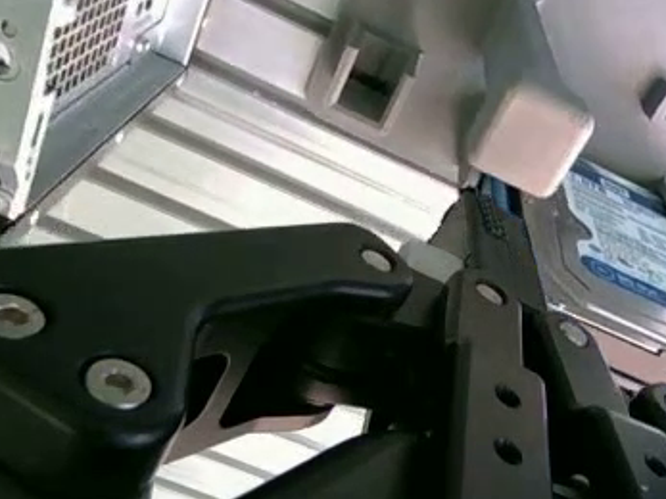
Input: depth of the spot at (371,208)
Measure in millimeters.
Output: 392 mm
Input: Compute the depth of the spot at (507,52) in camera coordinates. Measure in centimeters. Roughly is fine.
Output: 26 cm
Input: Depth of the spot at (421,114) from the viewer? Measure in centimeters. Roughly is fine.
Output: 36 cm
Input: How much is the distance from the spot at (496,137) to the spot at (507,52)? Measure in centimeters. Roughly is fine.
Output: 7 cm
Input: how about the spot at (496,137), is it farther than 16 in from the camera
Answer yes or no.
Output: no
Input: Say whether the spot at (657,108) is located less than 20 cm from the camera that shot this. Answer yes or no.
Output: no
